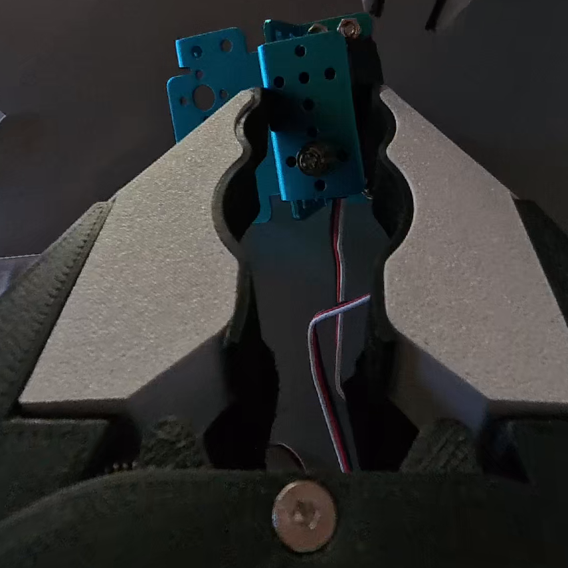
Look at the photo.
Say the depth of the spot at (27, 194). Report lengths in m. Number only.
Answer: 0.224
Is the spot at (184, 123) more than 0.3 m from where the picture was taken? True or false?
Answer: false
The spot at (165, 10) is how far from the camera? Report lengths in m. Number only.
Answer: 0.231
quick check: the spot at (32, 200) or the spot at (311, 470) closer to cam?
Answer: spot at (311, 470)
